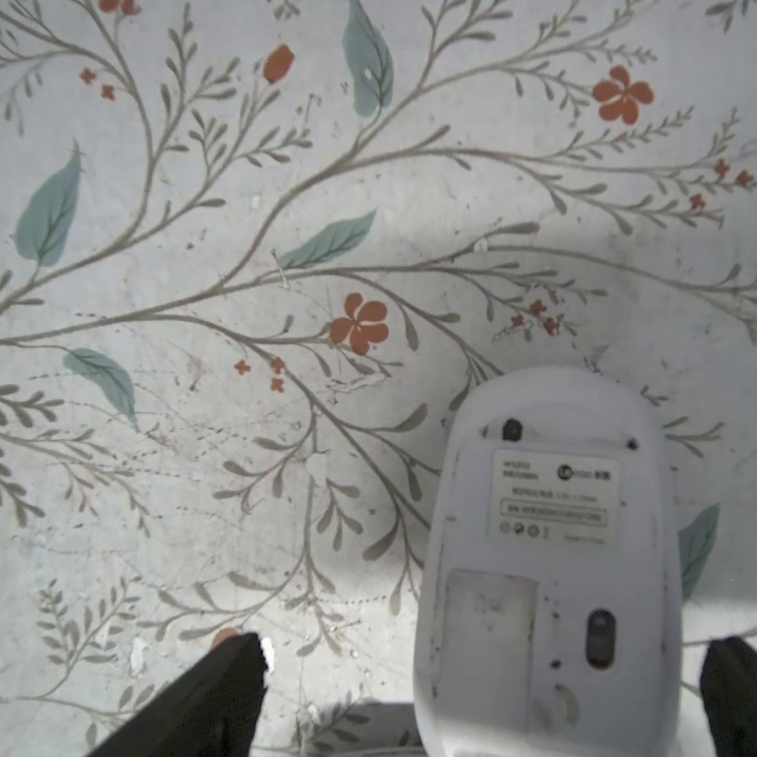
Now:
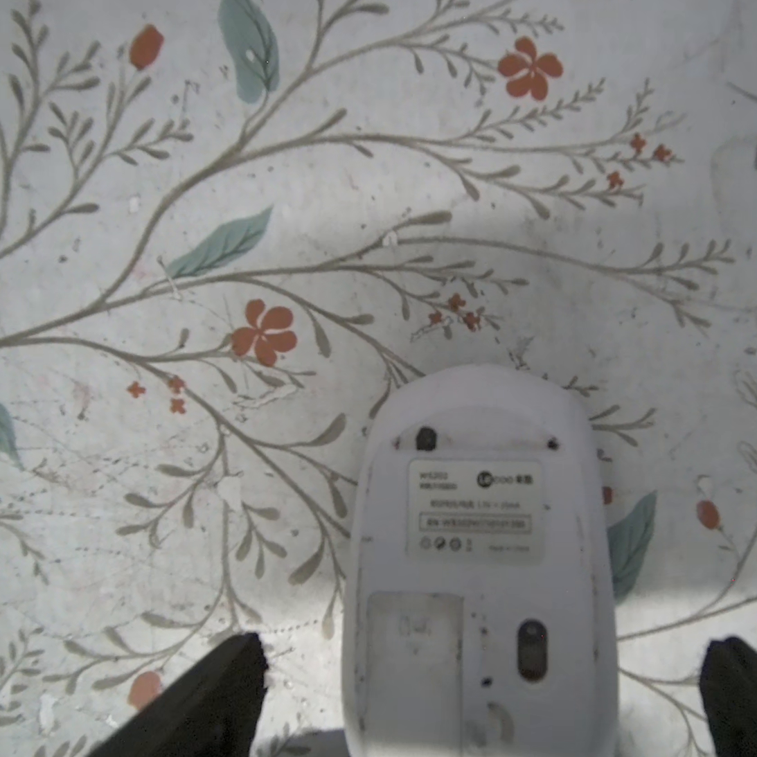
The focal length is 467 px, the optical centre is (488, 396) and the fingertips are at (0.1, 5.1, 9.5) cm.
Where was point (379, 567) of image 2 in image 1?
[460, 546]
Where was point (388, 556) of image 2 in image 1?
[470, 536]
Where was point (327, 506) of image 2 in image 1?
[403, 489]
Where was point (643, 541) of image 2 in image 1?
[703, 552]
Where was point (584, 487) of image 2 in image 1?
[660, 488]
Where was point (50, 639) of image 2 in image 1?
[147, 588]
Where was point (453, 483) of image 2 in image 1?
[534, 473]
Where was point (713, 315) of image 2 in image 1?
out of view
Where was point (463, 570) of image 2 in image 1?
[539, 556]
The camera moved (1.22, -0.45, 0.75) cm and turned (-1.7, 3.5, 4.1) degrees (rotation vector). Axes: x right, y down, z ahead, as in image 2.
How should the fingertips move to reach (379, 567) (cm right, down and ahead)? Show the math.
Same point in image 1: (460, 546)
Lens distortion: small
With the camera's turn undone = (460, 546) rotated by (1.7, -3.5, -4.1) degrees = (442, 534)
Disparity in x = 442 − 379 = 63 px
Pixels from centre = 442 − 488 = -46 px
Depth = (focal length × move right − pixels from centre × move ahead) / disparity = (467 × 1.22 − (-46) × 0.75) / 63 = (569.74 − (-34.5)) / 63 = 604.24 / 63 = 9.6 cm
Right of the camera ≈ -2.2 cm
Down from the camera ≈ 3.3 cm
From the fingertips = (right, down, depth) − fingertips = (-2.2, 3.3, 9.6) − (0.1, 5.1, 9.5) = (-2.3, -1.8, 0.1) cm
Between the fingers? maybe
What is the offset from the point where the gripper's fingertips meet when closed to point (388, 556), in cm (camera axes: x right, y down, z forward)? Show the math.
Same point in image 1: (470, 536)
Lens distortion: small
With the camera's turn undone = (470, 536) rotated by (1.7, -3.5, -4.1) degrees = (451, 523)
Disparity in x = 451 − 388 = 63 px
Pixels from centre = 451 − 488 = -37 px
Depth = (focal length × move right − pixels from centre × move ahead) / disparity = (467 × 1.22 − (-37) × 0.75) / 63 = (569.74 − (-27.75)) / 63 = 597.49 / 63 = 9.5 cm
Right of the camera ≈ -2.0 cm
Down from the camera ≈ 3.0 cm
From the fingertips = (right, down, depth) − fingertips = (-2.0, 3.0, 9.5) − (0.1, 5.1, 9.5) = (-2.1, -2.1, 0.0) cm
Between the fingers? no
